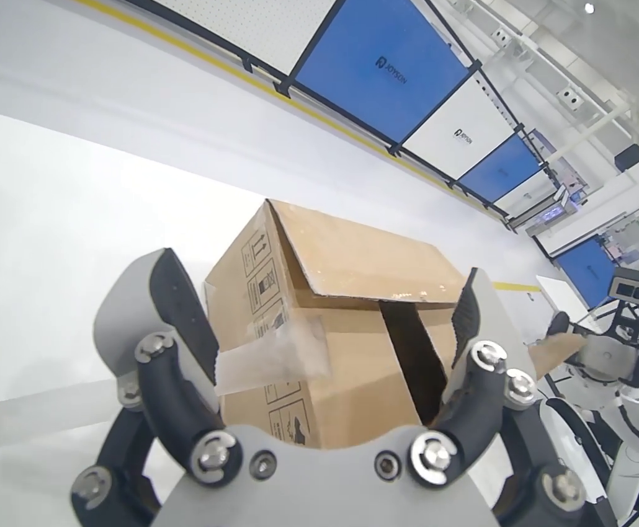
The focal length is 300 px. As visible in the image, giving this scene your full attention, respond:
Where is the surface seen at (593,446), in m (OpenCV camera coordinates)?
(1.500, 1.013, 1.488)

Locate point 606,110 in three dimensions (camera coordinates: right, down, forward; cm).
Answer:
(468.9, -251.3, 434.8)

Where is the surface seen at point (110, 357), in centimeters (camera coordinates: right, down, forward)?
(-6.1, 2.8, 8.6)

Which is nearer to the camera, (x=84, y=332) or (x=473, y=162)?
(x=84, y=332)

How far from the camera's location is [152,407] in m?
0.071

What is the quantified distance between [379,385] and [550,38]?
7.138 m

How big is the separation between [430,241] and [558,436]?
1.582 meters

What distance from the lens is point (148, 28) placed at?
5.349 feet

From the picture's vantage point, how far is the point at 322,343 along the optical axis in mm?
221

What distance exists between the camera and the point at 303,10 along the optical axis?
6.116ft

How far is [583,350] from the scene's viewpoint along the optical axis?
340mm

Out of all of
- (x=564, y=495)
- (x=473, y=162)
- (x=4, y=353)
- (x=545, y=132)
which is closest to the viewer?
(x=564, y=495)

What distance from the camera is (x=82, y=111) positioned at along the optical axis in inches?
42.80

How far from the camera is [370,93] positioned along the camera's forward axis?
2.513 meters

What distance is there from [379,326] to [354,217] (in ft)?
5.713

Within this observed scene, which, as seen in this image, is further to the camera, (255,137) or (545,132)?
(545,132)

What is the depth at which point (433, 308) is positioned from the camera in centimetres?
37.9

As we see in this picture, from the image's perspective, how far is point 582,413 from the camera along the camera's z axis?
1697mm

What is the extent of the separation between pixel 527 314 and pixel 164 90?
12.254 ft

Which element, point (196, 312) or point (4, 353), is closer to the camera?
point (196, 312)

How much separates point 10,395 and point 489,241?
14.205 feet

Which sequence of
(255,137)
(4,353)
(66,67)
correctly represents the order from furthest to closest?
(255,137) → (66,67) → (4,353)

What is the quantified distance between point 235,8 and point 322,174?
3.810 feet
